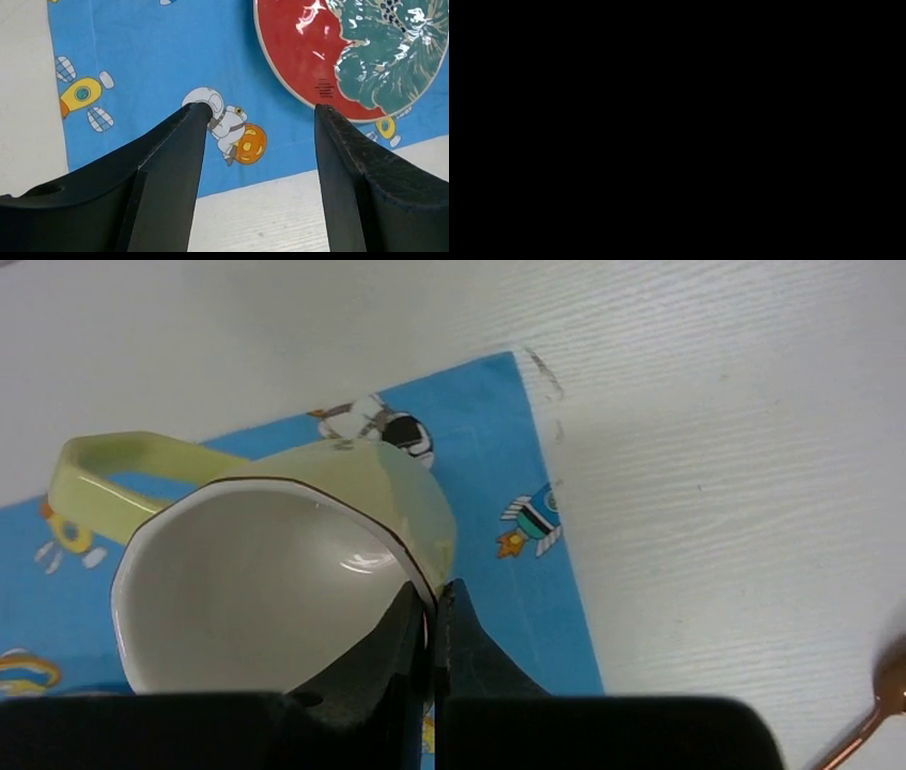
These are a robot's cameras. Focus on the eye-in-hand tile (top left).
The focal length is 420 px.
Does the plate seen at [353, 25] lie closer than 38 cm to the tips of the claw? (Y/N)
Y.
